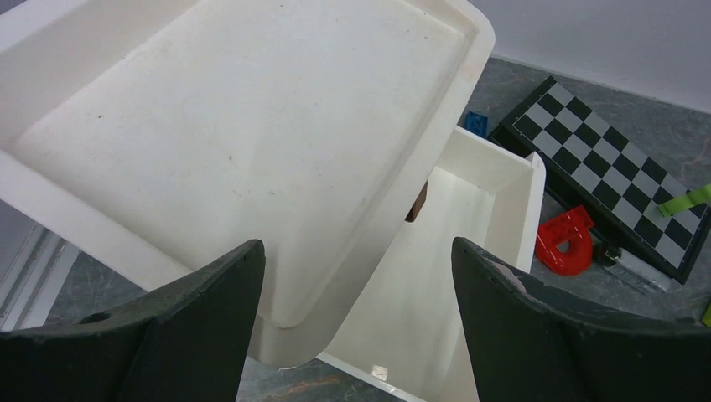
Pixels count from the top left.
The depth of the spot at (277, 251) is 0.175m.
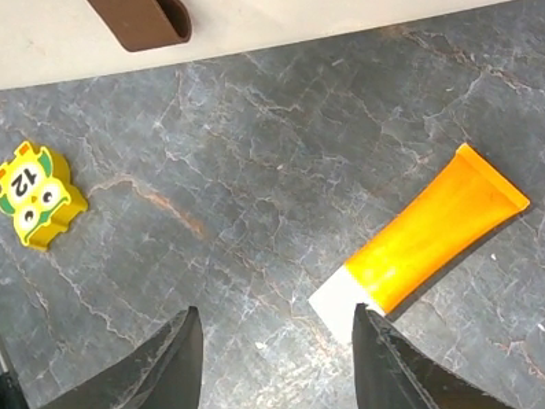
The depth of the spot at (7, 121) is 0.470m.
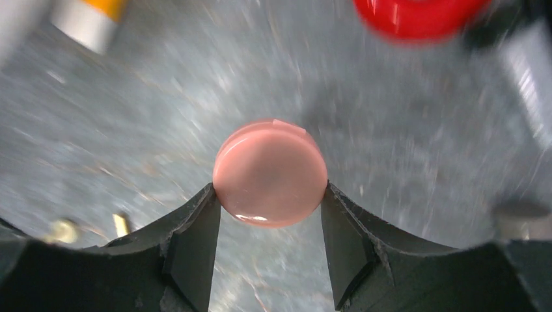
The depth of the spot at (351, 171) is 0.221m.
